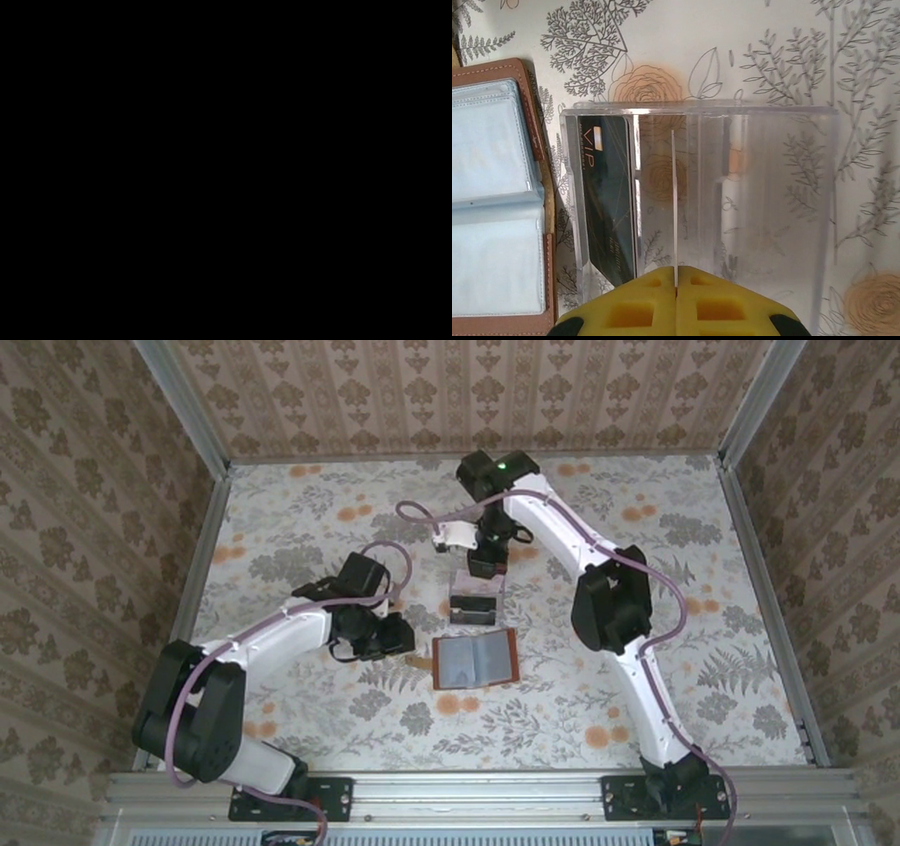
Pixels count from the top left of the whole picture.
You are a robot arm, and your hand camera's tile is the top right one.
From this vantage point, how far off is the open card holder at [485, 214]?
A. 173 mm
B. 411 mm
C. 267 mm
A

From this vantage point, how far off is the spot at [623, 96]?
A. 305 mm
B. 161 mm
B

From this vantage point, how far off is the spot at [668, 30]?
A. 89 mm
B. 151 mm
B

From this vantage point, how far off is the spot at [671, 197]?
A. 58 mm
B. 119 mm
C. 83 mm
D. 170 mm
D

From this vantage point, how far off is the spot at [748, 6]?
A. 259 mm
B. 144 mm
B

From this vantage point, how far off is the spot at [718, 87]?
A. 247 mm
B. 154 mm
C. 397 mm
B

